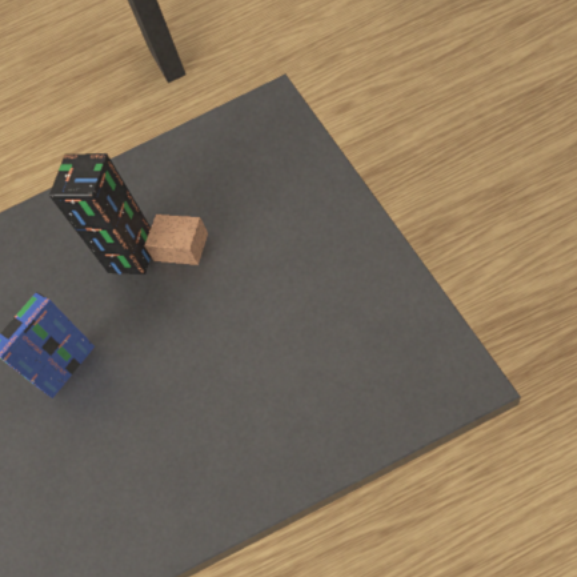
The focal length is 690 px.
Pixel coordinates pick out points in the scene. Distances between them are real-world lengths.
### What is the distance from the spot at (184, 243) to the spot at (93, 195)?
15 cm

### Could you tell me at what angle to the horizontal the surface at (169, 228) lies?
0°

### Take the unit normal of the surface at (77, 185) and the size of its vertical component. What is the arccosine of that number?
0°

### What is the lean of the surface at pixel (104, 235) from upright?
0°

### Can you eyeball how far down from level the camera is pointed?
58°

